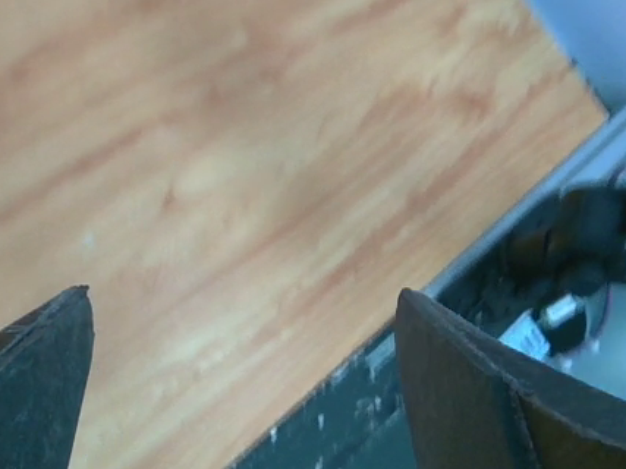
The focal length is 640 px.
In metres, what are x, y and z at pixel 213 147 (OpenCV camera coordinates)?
(-0.089, -0.078, 0.557)

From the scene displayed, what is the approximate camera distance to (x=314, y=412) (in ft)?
1.775

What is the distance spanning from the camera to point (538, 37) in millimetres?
769

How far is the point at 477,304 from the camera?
0.632 metres

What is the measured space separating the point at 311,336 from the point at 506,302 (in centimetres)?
21.1

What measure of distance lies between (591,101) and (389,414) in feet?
1.517

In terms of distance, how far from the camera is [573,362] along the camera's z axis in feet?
2.187

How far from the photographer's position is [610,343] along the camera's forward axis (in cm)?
70.0

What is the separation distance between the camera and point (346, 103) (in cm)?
62.9

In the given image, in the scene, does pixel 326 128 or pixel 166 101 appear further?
pixel 326 128

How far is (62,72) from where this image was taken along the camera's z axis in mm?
512

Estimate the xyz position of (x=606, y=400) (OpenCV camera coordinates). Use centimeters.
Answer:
(3.9, 2.2, 8.8)

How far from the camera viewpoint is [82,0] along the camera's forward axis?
53.4cm

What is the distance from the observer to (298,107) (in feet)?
1.982

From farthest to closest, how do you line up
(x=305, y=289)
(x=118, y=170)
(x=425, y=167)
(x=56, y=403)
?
(x=425, y=167) > (x=305, y=289) > (x=118, y=170) > (x=56, y=403)

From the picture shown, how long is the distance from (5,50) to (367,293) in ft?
1.239

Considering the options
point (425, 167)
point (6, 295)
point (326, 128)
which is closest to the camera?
point (6, 295)

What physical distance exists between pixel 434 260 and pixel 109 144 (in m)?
0.326

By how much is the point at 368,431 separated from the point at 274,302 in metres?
0.138

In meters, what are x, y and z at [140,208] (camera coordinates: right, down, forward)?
(-0.144, -0.021, 0.516)

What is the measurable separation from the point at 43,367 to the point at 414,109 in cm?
59.7

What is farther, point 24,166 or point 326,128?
point 326,128

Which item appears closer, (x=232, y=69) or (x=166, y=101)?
(x=166, y=101)
